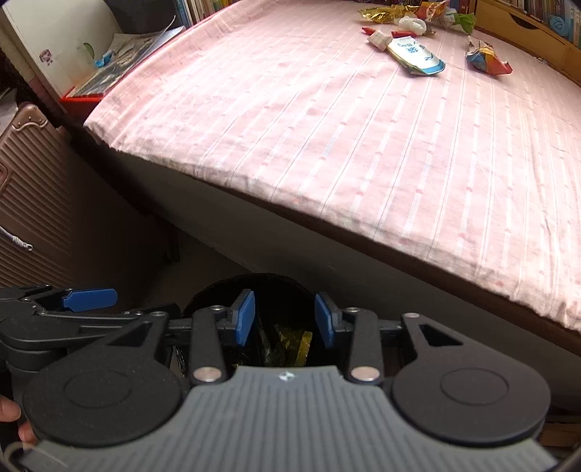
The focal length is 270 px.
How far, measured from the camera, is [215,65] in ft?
1.146

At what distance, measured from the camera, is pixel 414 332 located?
2.98 inches

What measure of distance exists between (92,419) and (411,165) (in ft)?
0.820

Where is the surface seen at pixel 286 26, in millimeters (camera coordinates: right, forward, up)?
(-2, 389, 371)

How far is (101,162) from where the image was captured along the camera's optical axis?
0.585 m

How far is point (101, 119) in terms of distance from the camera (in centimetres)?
29.1

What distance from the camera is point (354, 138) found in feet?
0.772

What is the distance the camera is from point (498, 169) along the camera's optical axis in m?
0.197

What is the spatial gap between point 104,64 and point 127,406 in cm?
66.6

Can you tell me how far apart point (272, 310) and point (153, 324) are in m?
0.476

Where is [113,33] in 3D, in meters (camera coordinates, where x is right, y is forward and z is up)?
(-0.423, 0.420, 0.483)

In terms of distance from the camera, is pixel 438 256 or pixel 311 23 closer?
pixel 438 256

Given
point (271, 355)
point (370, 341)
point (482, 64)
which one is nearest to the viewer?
point (370, 341)

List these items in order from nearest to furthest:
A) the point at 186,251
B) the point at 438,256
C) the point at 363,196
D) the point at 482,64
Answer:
the point at 438,256 < the point at 363,196 < the point at 482,64 < the point at 186,251

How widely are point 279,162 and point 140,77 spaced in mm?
290

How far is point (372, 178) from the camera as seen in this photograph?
213 mm

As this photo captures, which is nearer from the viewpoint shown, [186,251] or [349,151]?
[349,151]

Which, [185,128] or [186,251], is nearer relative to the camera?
[185,128]

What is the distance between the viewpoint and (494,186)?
19.0cm

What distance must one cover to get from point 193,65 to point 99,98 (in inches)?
6.41

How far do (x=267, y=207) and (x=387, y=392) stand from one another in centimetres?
20.2

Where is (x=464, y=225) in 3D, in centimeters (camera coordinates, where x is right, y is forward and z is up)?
(13.9, 18.1, 0.5)

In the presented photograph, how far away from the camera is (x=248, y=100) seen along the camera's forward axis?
288 millimetres
